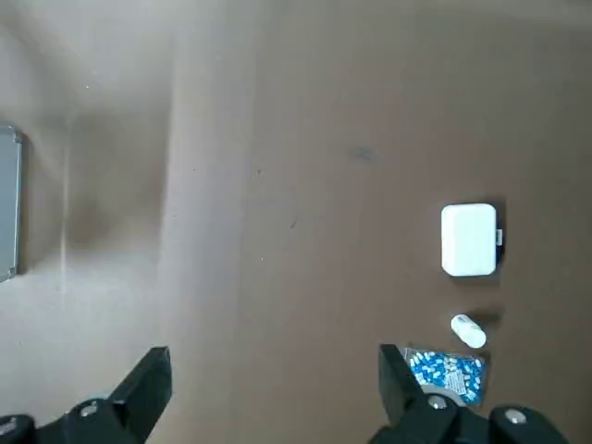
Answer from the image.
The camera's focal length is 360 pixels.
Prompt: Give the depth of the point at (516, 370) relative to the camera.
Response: About 591 mm.

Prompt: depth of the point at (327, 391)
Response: About 607 mm.

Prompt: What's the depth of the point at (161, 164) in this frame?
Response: About 569 mm.

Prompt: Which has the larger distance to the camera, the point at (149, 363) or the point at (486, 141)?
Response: The point at (486, 141).

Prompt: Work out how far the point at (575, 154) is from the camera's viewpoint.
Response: About 545 mm.

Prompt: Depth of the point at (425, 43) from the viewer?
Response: About 533 mm.

